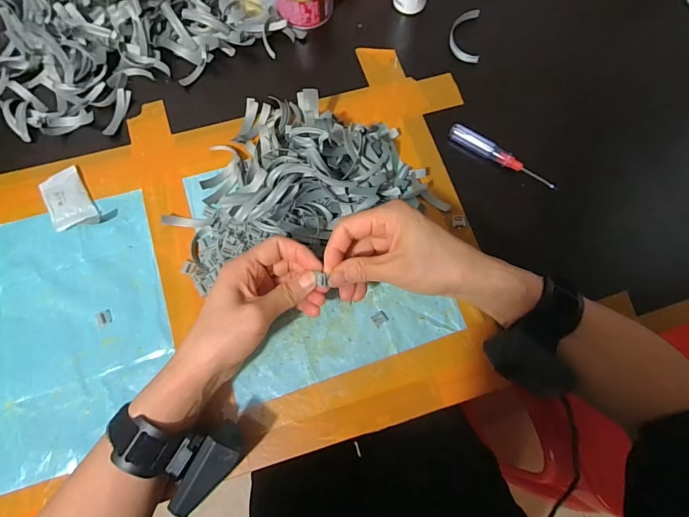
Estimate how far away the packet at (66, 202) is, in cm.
39.3
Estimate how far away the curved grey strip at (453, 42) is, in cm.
44.8
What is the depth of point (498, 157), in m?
0.40
